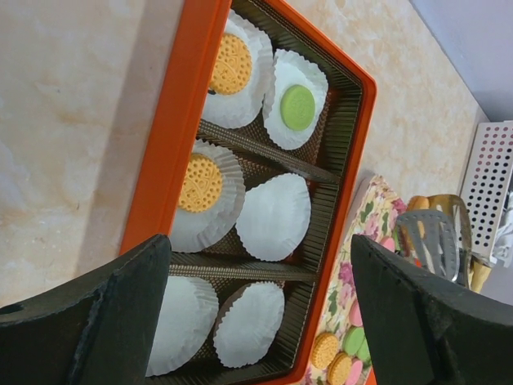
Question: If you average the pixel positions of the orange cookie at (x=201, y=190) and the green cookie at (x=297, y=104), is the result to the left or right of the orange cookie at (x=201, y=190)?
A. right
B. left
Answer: A

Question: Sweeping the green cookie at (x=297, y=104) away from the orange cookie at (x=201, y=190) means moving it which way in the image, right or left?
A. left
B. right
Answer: B

